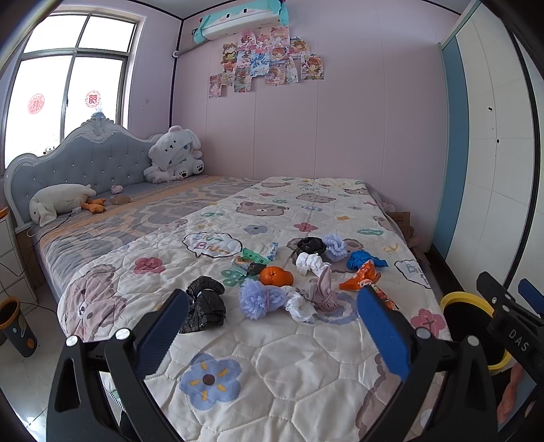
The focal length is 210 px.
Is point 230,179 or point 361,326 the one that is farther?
point 230,179

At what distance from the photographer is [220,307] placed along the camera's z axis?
0.296 m

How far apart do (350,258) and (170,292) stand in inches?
16.34

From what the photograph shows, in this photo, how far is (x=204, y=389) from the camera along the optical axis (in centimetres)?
18.4

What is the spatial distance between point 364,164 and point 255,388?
5.925ft

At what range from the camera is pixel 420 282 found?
0.408m

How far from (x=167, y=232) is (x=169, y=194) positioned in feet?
2.850

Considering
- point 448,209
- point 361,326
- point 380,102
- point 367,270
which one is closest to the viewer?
point 361,326

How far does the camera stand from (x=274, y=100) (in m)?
1.687

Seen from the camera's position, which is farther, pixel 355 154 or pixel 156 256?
pixel 355 154

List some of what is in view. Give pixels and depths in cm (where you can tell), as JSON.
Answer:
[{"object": "large metal-framed window", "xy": [68, 85]}, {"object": "crumpled black bag", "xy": [204, 304], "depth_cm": 29.3}, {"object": "quilt", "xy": [306, 374], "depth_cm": 21.1}, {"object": "wide bed", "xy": [163, 218], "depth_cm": 87.0}, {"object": "grey-blue tufted headboard", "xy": [78, 160]}]

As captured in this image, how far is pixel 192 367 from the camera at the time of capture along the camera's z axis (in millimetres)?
208

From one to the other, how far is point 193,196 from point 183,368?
1279 mm

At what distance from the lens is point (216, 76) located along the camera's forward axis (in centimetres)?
176.9

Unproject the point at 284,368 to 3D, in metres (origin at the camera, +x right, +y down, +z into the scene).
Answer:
(0.015, 0.172, 0.221)

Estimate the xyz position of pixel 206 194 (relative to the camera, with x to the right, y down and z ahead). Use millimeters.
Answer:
(-453, -255, 1375)

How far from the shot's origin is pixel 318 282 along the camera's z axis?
1.109 feet

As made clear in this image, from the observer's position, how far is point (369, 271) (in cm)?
36.4
